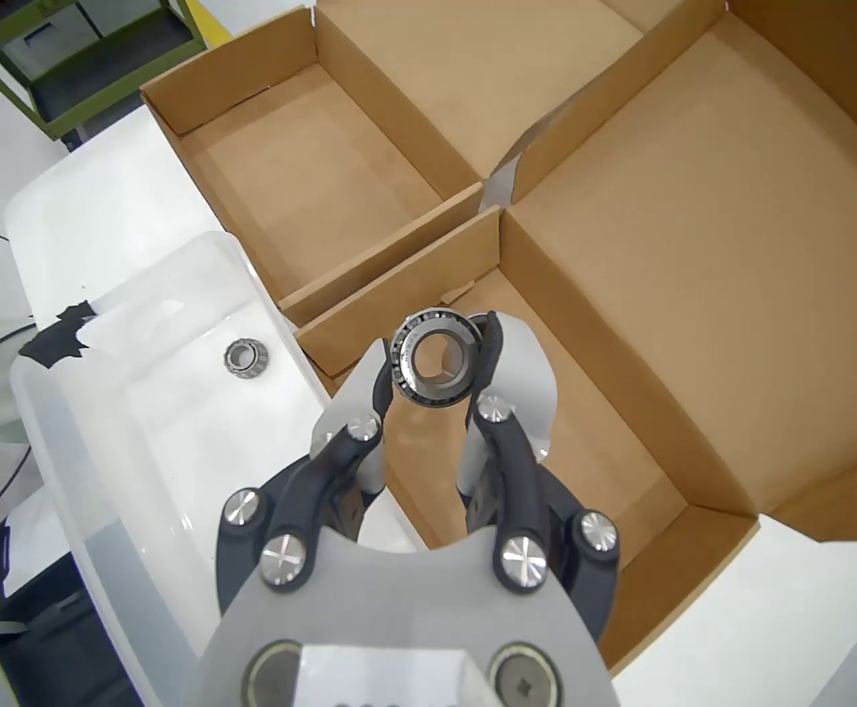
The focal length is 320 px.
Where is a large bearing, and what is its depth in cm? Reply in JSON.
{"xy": [442, 389], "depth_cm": 13.0}
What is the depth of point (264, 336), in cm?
31.8
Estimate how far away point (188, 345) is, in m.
0.318
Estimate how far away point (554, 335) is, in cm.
31.2
